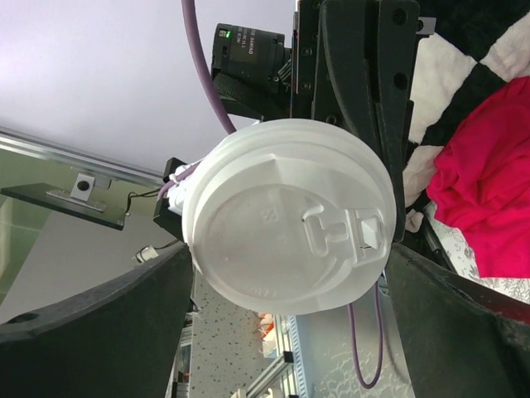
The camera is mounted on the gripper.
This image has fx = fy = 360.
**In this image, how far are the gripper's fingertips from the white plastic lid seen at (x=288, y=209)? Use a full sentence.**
The gap between the jaw tips and the white plastic lid seen at (x=288, y=209) is about 2.6 centimeters.

